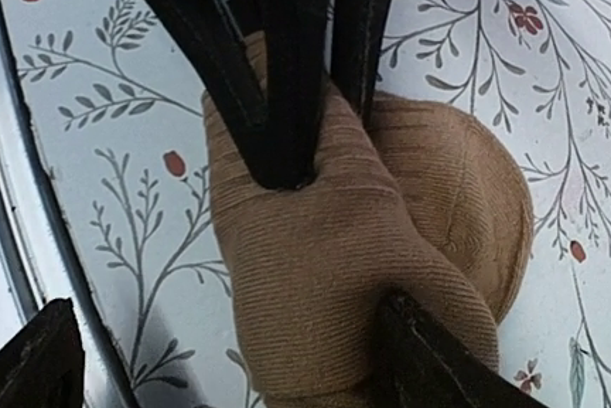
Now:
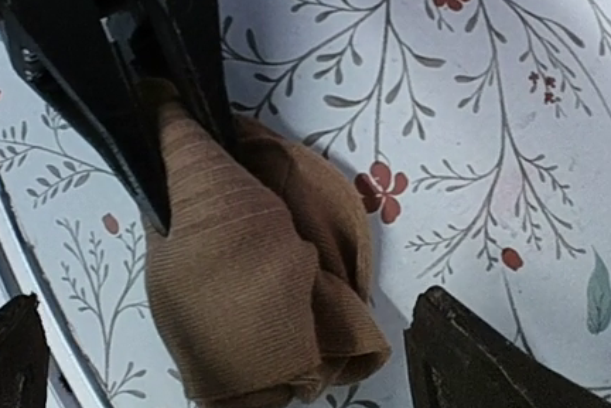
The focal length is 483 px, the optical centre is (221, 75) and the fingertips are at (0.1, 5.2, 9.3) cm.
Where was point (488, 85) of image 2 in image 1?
[558, 99]
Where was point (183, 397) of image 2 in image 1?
[246, 389]
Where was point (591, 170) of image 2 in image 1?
out of view
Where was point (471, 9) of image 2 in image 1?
[544, 36]
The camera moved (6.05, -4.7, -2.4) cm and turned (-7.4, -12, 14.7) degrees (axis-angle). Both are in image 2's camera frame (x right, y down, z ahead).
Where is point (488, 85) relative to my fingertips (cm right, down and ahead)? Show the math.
Match in image 1: (558, 99)
Lens distortion: too large to triangulate
Estimated depth ~ 14.1 cm
Right of the camera ~ 8.7 cm
Down from the camera ~ 0.3 cm
Offset = (right, down, depth) - fingertips = (8.7, 0.3, 14.1) - (0.1, 5.2, 9.3) = (8.6, -4.9, 4.8) cm
Between the fingers? no
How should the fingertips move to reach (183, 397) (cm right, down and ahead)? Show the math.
Match in image 1: (246, 389)
Lens distortion: too large to triangulate
Estimated depth ~ 13.7 cm
Right of the camera ~ -1.3 cm
Down from the camera ~ 10.8 cm
Offset = (right, down, depth) - fingertips = (-1.3, 10.8, 13.7) - (0.1, 5.2, 9.3) = (-1.4, 5.6, 4.4) cm
Between the fingers? no
